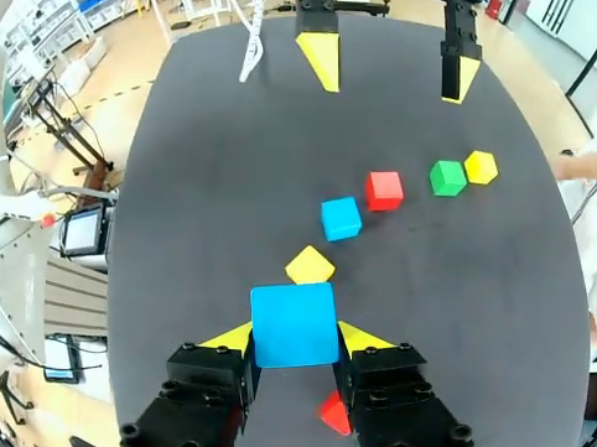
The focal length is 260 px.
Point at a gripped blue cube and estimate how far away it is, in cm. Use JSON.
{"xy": [294, 316], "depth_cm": 8.9}
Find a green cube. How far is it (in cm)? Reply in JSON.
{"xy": [448, 180], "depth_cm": 25.0}
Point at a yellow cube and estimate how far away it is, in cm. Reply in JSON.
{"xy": [481, 167], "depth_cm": 25.6}
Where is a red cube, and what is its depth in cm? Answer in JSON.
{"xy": [382, 188], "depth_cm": 24.5}
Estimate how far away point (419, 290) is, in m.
0.239
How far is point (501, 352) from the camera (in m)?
0.209
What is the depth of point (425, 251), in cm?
25.3
